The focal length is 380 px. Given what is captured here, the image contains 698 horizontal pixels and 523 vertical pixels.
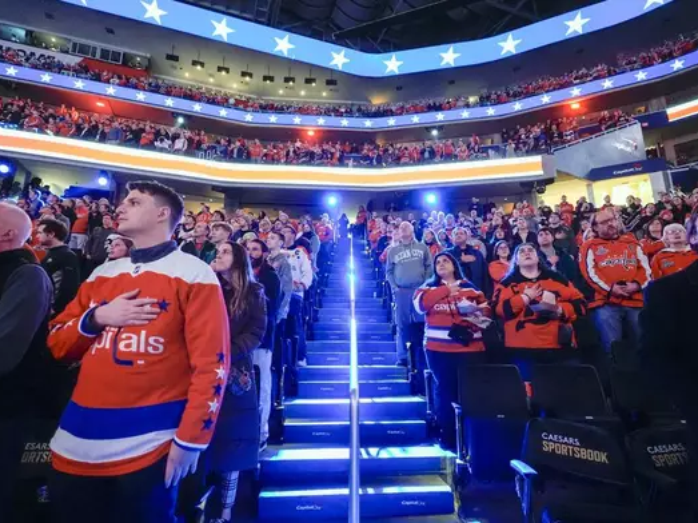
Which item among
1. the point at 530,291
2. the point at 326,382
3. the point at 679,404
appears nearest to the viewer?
the point at 679,404

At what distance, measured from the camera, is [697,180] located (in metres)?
13.1

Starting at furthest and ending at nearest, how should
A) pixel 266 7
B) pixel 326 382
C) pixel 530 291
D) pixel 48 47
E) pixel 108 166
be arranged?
pixel 266 7 > pixel 48 47 > pixel 108 166 > pixel 326 382 > pixel 530 291

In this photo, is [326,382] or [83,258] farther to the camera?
[83,258]

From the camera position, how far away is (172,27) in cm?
1617

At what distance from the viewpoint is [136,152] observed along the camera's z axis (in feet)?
47.5

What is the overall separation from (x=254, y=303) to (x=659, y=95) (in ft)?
74.0

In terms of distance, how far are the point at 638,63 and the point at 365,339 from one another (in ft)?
63.7

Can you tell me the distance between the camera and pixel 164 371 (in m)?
1.31

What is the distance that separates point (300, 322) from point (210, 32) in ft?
57.1

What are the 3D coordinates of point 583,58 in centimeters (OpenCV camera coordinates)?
(1171, -1014, 1899)

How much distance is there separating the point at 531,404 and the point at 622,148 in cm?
1661

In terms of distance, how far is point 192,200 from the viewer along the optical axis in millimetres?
18054

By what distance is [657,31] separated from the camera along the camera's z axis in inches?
670

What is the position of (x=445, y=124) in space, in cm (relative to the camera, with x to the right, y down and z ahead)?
(511, -727, 2022)

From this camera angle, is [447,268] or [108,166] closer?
[447,268]

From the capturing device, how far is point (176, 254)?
150 centimetres

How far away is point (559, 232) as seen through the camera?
5.44 metres

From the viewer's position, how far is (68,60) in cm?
1781

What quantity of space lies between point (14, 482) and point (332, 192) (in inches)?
708

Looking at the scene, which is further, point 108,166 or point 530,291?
point 108,166

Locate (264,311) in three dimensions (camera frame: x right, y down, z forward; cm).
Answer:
(-55, 33, 246)

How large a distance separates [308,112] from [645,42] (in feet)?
53.5
